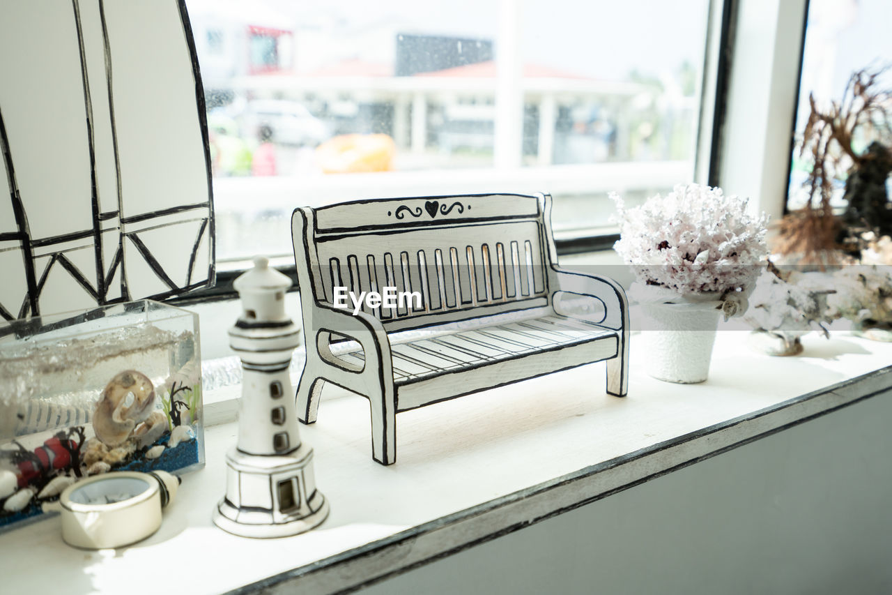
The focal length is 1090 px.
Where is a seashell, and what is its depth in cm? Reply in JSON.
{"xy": [121, 408], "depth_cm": 85.0}
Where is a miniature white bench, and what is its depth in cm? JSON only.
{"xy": [458, 304], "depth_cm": 102.7}
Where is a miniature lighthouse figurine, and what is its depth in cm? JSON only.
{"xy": [267, 420], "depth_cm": 81.3}
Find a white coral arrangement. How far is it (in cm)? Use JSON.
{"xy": [693, 241], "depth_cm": 105.7}
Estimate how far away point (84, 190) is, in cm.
88.9
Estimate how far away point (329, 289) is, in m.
0.95
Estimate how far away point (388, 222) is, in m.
0.98
